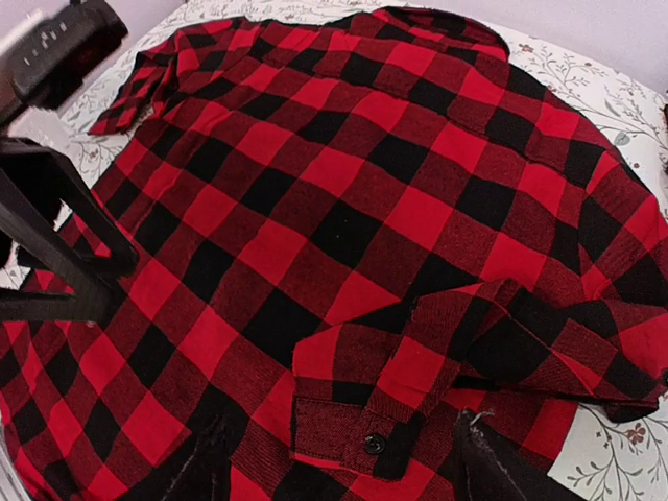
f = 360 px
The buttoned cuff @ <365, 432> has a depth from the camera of 7.2 inches.
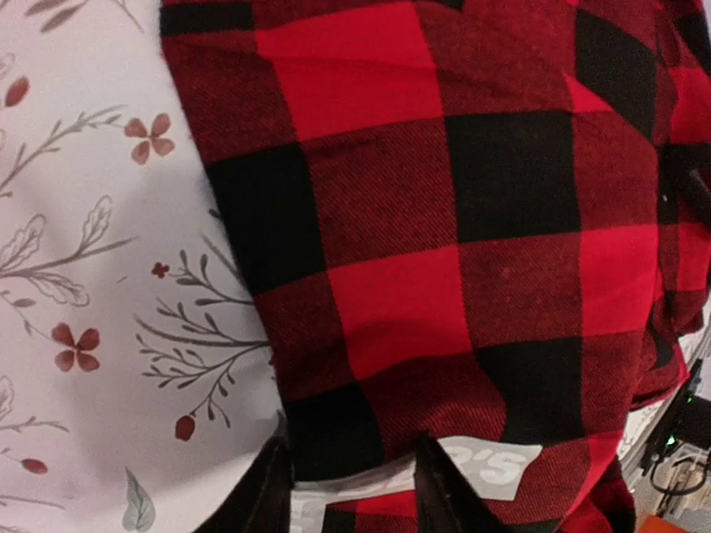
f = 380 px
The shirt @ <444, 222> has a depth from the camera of 3.9 inches.
